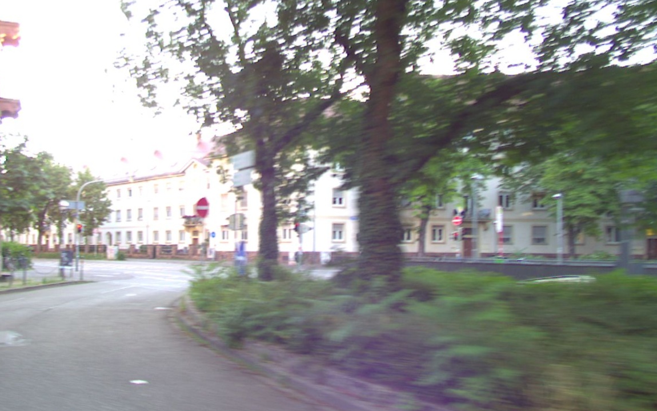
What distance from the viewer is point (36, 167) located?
20.9 meters

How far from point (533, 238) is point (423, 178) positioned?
160 ft

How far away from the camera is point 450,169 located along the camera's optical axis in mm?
12210

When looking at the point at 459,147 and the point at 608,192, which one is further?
the point at 608,192

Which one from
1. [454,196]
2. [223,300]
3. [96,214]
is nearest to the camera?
[223,300]

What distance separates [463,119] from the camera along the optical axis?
927cm

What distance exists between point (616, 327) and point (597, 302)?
849mm

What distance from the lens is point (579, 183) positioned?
4145 cm

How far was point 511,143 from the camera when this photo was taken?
975cm

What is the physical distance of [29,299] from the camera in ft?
50.8

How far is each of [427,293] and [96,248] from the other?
7062cm

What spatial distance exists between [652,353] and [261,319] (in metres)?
4.83

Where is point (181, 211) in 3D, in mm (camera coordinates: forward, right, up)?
(68212, -18006, -676)

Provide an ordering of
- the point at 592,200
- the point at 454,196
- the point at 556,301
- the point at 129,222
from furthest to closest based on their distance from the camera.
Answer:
the point at 129,222
the point at 592,200
the point at 454,196
the point at 556,301

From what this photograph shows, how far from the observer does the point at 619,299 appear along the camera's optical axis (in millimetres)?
7803

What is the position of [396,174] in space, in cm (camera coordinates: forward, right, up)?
(919, 101, 46)

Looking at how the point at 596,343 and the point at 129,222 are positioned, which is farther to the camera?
the point at 129,222

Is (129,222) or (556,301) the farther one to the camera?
(129,222)

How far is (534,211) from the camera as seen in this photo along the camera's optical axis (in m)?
55.2

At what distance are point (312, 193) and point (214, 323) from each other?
20.3ft

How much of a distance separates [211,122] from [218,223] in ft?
134

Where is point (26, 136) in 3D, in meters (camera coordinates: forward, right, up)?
(21.34, -11.99, 2.72)

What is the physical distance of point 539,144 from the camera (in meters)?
10.6
